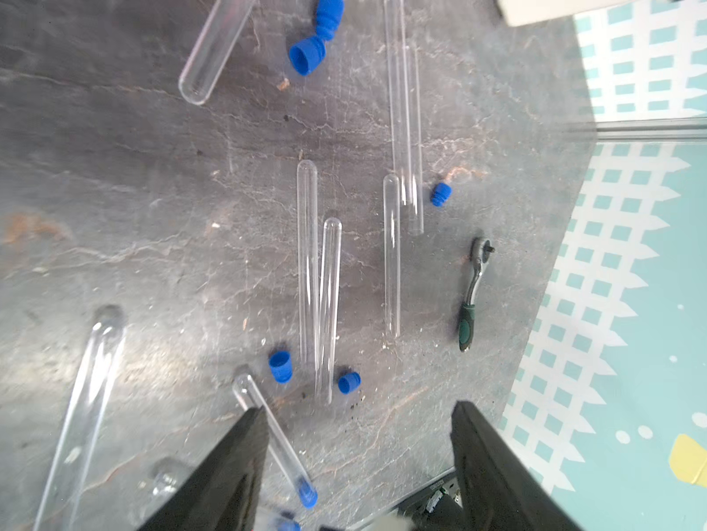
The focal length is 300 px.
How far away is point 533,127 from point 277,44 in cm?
40.4

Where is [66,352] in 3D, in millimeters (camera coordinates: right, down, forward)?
(-137, 39, 143)

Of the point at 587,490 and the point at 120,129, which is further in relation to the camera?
the point at 587,490

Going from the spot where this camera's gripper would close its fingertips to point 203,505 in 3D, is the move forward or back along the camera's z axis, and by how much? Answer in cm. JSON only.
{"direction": "back", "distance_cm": 3.5}

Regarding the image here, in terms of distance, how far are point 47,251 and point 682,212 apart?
0.915 metres

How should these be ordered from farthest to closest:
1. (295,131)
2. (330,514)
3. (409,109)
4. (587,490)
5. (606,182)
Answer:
(606,182), (587,490), (330,514), (409,109), (295,131)

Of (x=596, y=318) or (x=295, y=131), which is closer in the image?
(x=295, y=131)

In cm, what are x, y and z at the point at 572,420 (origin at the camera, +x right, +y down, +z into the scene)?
(47.0, 31.0, 63.9)

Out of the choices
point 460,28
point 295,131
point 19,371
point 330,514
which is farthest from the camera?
point 330,514

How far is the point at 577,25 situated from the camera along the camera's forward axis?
1.557 feet

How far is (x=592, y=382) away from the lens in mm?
627

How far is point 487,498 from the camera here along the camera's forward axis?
0.075 meters

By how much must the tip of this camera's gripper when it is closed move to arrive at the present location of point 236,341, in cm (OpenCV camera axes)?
(-7.9, -0.1, 10.4)

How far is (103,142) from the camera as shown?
0.435ft

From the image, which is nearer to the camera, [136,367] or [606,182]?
[136,367]

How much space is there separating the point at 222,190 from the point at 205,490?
14.4cm

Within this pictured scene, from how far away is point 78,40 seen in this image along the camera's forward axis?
0.120 metres

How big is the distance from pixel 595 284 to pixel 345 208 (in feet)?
2.267

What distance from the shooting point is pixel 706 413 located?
1.694ft

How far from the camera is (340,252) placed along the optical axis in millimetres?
241

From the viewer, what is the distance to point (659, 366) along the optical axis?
566 millimetres

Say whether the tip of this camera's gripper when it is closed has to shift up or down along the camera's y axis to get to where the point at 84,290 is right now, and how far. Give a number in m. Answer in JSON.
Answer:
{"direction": "up", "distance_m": 0.037}

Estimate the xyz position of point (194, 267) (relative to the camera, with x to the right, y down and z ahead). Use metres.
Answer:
(-0.091, 0.001, 0.172)

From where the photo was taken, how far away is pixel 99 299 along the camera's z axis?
0.480ft

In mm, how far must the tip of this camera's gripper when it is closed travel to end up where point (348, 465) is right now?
275

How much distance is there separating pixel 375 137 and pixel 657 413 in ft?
2.396

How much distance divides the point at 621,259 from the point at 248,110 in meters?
0.791
